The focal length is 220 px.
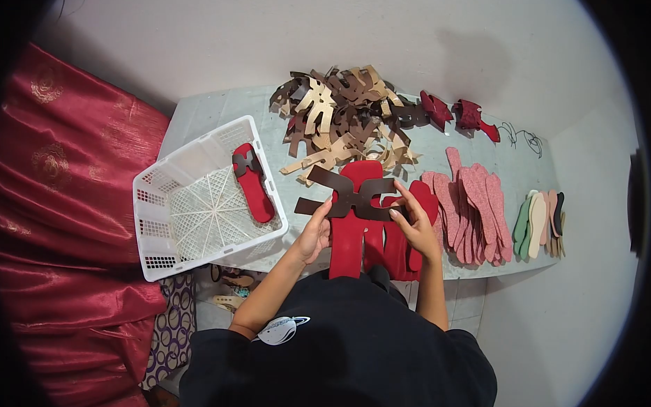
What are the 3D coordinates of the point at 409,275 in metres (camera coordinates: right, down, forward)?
(0.242, 0.208, 0.563)

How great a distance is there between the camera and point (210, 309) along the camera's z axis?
3.936ft

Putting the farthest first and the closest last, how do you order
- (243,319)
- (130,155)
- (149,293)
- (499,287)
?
(499,287) > (149,293) > (130,155) > (243,319)

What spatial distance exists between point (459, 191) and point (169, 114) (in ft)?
3.99

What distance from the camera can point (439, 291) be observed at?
336mm

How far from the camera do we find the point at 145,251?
470 millimetres

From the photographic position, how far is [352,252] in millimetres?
370

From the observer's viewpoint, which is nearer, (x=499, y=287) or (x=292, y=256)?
(x=292, y=256)

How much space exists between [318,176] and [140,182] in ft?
2.05

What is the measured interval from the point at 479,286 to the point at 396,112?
1413mm

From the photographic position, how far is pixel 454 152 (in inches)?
26.36

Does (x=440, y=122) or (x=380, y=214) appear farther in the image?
(x=440, y=122)

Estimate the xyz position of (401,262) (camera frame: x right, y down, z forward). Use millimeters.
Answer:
(213, 162, 558)

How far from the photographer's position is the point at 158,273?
445mm

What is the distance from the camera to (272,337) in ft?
0.66

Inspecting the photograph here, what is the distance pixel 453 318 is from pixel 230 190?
161.3 centimetres

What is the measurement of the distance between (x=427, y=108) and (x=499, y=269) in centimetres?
65.1

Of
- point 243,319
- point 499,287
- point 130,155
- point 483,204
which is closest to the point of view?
point 243,319

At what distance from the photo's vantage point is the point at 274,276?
1.116ft

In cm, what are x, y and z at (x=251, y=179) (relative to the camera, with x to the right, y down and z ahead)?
(-21.8, -7.2, 60.4)

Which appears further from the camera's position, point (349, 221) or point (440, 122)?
point (440, 122)

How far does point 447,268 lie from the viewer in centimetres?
59.7

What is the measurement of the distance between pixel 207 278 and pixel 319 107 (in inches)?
52.27
